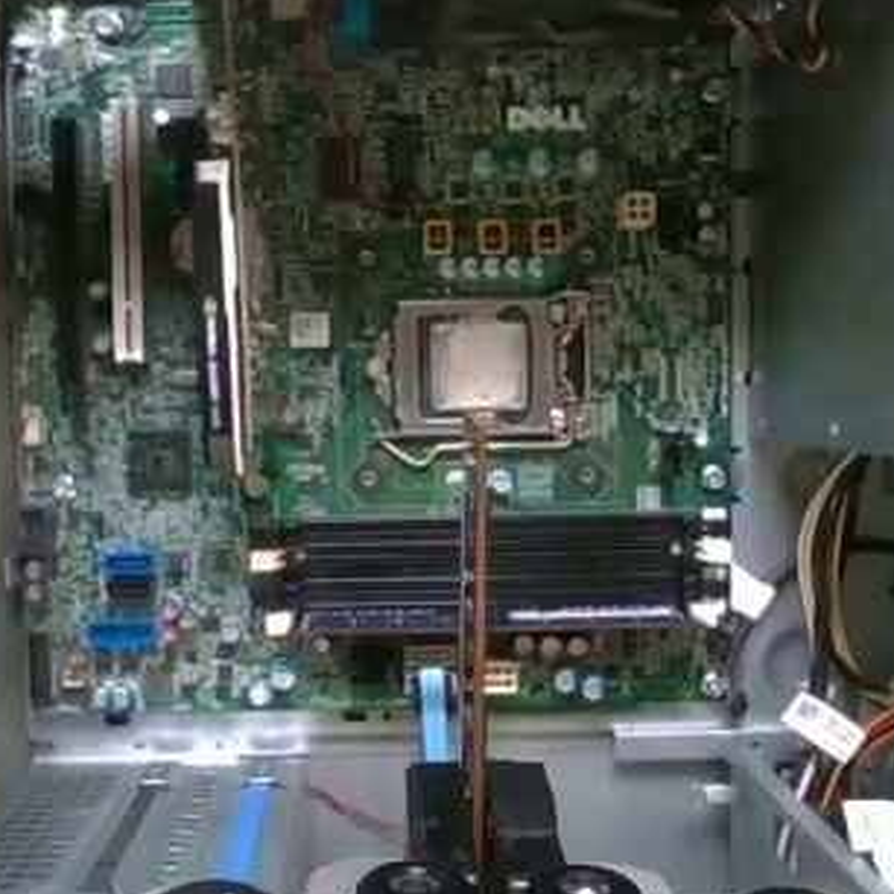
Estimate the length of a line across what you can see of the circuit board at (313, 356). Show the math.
Real span ≈ 24.3 cm
Opposite edges: (16, 356), (726, 356)
Apparent span = 726 - 16 = 710 px
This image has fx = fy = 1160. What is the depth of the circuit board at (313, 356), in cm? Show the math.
Depth = focal length × real span / apparent span = 1160 × 24.3 / 710 = 39.7 cm
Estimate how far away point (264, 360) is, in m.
0.393
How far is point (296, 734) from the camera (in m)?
0.414
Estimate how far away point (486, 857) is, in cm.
14.3
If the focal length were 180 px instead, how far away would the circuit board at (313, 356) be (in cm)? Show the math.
Depth = focal length × real span / apparent span = 180 × 24.3 / 710 = 6.2 cm
